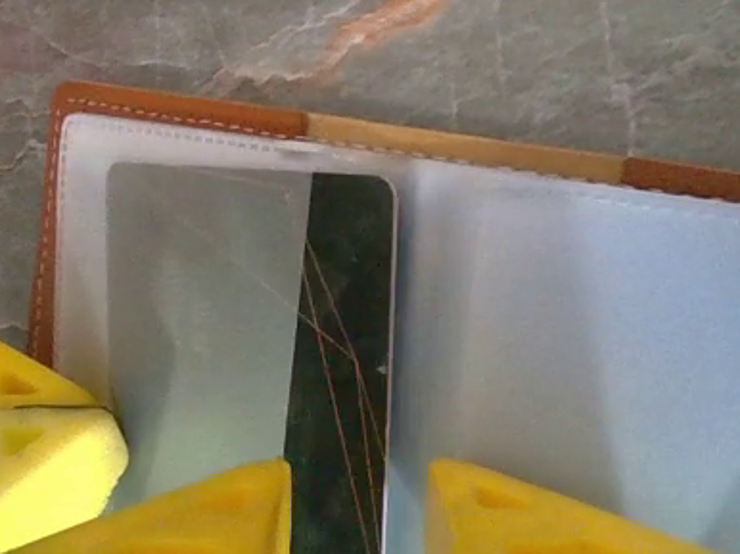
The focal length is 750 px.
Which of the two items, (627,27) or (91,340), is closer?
(627,27)

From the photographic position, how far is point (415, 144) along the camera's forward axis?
101 millimetres

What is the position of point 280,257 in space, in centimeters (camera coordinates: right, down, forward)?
(-1.3, -0.3, 10.6)

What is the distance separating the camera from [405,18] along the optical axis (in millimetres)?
102

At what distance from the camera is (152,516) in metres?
0.077

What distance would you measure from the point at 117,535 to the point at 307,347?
3.8cm

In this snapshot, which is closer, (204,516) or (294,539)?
(204,516)

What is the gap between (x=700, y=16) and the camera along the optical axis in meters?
0.082

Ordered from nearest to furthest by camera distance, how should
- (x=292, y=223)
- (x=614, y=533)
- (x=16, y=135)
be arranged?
(x=614, y=533) < (x=292, y=223) < (x=16, y=135)

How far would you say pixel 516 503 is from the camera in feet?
0.266

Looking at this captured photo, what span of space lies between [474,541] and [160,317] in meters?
0.068

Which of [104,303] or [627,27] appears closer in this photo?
[627,27]

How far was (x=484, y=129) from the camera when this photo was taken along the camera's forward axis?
9.7 cm

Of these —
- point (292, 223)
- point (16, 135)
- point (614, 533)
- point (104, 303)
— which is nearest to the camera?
point (614, 533)

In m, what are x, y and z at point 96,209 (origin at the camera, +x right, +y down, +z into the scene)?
(-0.047, -0.012, 0.127)

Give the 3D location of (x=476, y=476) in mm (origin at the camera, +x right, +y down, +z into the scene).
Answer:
(12, 22, 86)

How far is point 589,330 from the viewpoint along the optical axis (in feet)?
0.281

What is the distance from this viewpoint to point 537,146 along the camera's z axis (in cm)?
9.3

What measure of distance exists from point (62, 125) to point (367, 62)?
61 millimetres

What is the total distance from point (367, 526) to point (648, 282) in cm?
4.9

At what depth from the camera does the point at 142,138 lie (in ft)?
0.393

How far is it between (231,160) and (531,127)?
0.146 ft

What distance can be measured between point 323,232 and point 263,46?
0.035m
